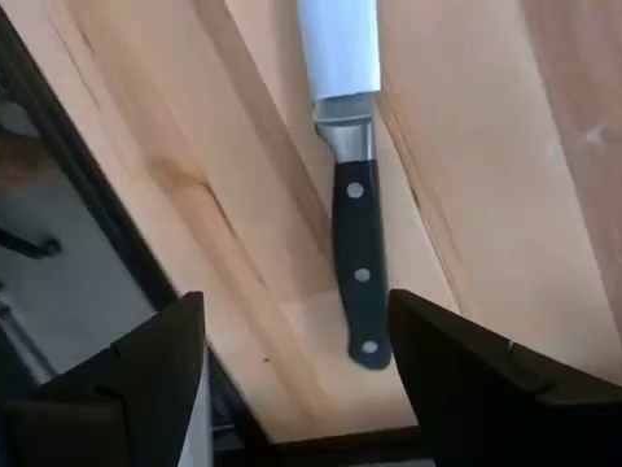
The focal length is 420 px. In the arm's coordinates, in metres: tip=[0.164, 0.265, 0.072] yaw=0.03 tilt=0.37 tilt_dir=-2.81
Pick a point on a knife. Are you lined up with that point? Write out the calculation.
Knife: pixel (355, 219)
Going straight down, the gripper lands at: (352, 207)
Gap right in the picture ≈ 0.002 m
Gap up in the picture ≈ -0.005 m
Picture right, in the arm's axes = (cos(yaw), sin(yaw)) = (cos(0.03), sin(0.03)) = (1.000, 0.030)
Picture up, in the arm's axes = (-sin(yaw), cos(yaw)) = (-0.030, 1.000)
Move = gap right × picture right + gap up × picture up = 0.002 × (1.000, 0.030) + (-0.005) × (-0.030, 1.000) = (0.002, -0.005) m
Target = tip + move = (0.164, 0.265) + (0.002, -0.005) = (0.166, 0.260) m
Distance to move = √(0.002² + (-0.005)²) = 0.005 m
Lined up (within 0.02 m)? 0.005 < 0.02, so yes
